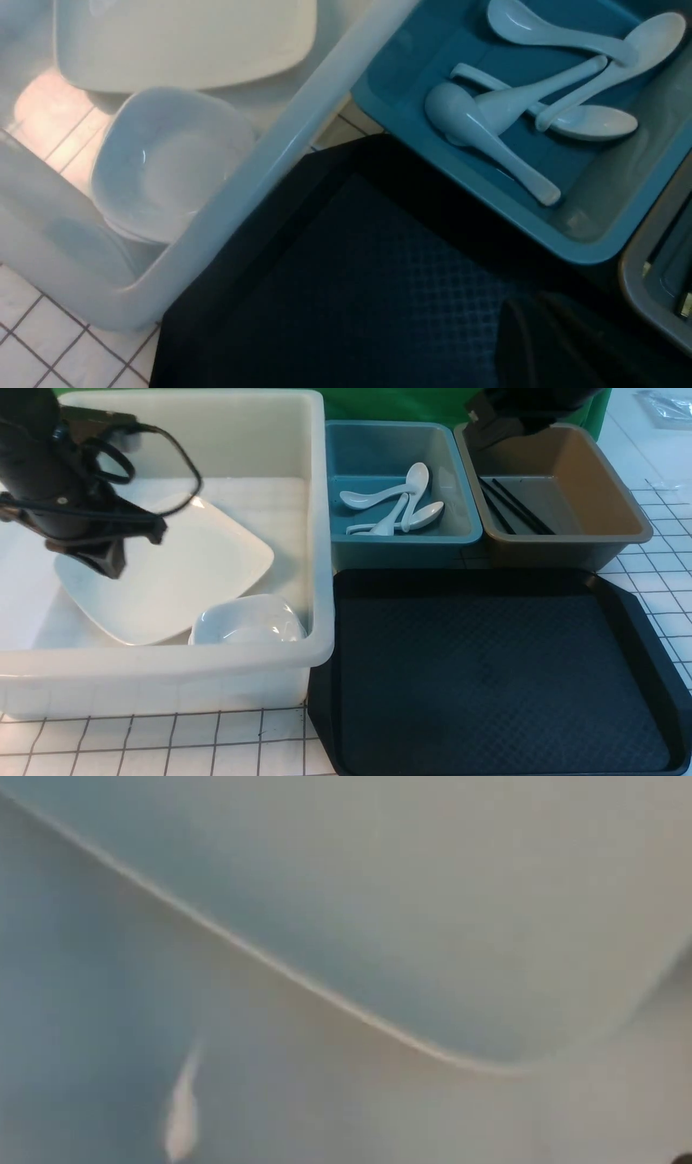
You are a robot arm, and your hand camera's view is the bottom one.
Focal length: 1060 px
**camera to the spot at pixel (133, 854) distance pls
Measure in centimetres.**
~26 centimetres

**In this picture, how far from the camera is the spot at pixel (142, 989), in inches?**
~10 inches

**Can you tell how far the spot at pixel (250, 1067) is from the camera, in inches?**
~11 inches

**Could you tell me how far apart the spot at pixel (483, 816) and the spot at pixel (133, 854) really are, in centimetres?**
~9 centimetres

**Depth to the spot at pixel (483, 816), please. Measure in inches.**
~10 inches

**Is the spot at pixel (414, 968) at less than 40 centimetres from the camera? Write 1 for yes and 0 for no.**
1

